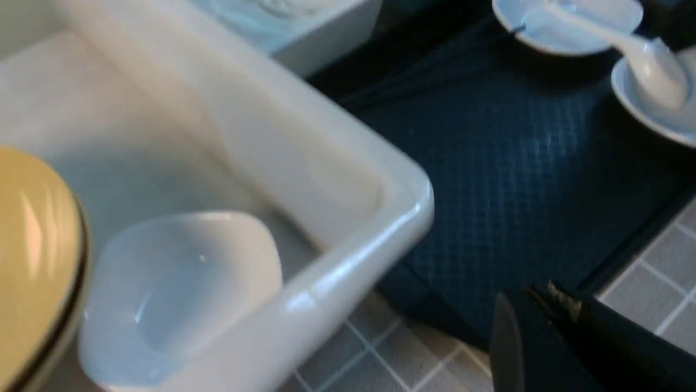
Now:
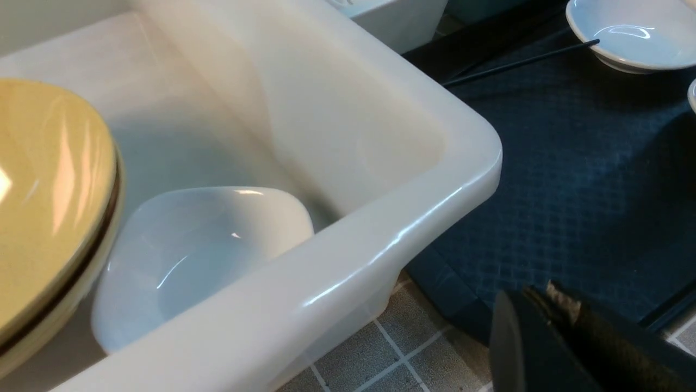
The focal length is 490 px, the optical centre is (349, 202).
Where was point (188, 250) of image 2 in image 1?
[161, 279]
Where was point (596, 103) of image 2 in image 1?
[527, 85]
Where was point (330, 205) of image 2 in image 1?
[292, 219]
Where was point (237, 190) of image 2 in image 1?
[202, 218]
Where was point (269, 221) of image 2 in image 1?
[234, 242]
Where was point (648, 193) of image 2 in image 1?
[576, 170]
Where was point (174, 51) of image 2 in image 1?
[118, 71]
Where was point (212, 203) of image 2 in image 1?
[178, 232]
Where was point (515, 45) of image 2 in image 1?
[449, 33]
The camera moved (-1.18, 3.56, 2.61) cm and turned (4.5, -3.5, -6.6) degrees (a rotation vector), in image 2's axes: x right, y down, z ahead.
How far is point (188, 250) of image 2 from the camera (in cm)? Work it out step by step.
In image 1: (161, 279)
Lens distortion: small
Corrected for the turn = (161, 279) rotated by (-4.5, 3.5, 6.6) degrees = (183, 296)
Parallax in y = 296 - 250 = 46 px
Pixels from centre = 296 - 202 = 94 px
Depth = (focal length * move down - pixels from centre * move ahead) / parallax = (490 * 3.56 - 94 * 2.61) / 46 = (1744.4 - 245.34) / 46 = 1499.06 / 46 = 32.6 cm
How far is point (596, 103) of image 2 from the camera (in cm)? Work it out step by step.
In image 1: (527, 85)
Lens distortion: small
Corrected for the turn = (527, 85) rotated by (-4.5, 3.5, 6.6) degrees = (569, 146)
Parallax in y = 146 - 103 = 43 px
Pixels from centre = 146 - 202 = -56 px
Depth = (focal length * move down - pixels from centre * move ahead) / parallax = (490 * 3.56 - (-56) * 2.61) / 43 = (1744.4 - (-146.16)) / 43 = 1890.56 / 43 = 44.0 cm
